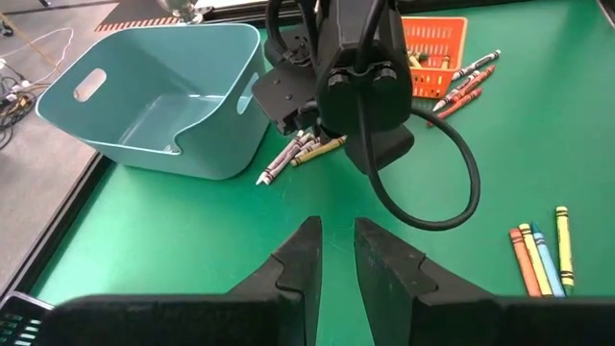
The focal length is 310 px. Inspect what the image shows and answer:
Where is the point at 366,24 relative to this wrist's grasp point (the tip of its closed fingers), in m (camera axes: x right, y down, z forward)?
(0.018, -0.095, 0.046)

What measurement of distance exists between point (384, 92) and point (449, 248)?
196 millimetres

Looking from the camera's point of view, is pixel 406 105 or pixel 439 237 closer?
pixel 406 105

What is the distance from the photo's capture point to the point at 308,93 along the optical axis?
254mm

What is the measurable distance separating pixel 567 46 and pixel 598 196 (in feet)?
0.786

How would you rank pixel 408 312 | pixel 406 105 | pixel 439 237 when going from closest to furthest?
pixel 408 312, pixel 406 105, pixel 439 237

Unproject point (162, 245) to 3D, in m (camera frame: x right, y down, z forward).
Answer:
(-0.178, 0.084, 0.375)

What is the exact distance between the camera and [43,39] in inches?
115.77

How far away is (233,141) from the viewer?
36.1 cm

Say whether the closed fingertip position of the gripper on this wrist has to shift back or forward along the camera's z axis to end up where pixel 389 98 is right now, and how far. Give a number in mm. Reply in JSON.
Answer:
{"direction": "forward", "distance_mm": 76}

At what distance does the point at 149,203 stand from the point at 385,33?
37.7 centimetres

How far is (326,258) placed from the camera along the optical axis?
0.325m

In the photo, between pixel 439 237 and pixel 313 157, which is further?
pixel 313 157

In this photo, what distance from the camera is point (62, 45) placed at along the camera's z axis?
9.184ft

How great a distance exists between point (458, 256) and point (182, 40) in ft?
1.495

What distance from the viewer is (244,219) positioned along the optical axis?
37.2 cm

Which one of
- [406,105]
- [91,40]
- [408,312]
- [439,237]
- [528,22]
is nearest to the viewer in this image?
[408,312]

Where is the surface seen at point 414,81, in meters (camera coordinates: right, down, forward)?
(0.135, -0.123, 0.402)

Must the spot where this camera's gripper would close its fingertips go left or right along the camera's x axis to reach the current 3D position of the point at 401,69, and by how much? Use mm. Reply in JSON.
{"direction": "right", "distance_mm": 41}

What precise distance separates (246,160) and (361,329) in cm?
23.7

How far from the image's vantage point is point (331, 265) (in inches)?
12.56

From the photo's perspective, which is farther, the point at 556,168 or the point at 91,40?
the point at 91,40

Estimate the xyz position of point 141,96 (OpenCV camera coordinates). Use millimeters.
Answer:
(-280, -132, 514)

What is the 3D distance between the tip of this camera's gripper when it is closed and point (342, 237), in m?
0.231

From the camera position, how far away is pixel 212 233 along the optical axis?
0.370 meters

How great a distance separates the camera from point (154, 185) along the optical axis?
43.3cm

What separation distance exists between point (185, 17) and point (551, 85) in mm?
543
